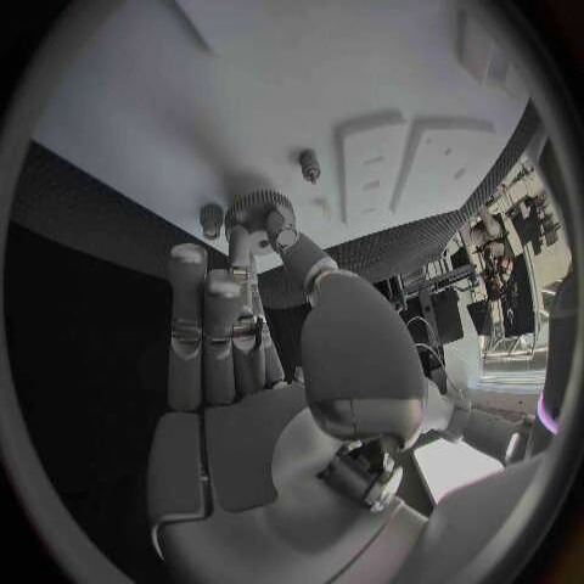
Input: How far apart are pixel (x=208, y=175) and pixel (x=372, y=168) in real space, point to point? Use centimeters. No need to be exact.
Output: Roughly 13 cm in a straight line.
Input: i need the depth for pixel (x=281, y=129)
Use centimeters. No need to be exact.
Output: Maybe 9 cm.
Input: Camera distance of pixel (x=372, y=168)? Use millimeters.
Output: The depth is 113 mm.
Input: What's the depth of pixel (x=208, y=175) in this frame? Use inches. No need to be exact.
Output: Close to 4 in.
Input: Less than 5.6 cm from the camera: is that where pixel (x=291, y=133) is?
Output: No
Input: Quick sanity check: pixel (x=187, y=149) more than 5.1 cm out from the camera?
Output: Yes
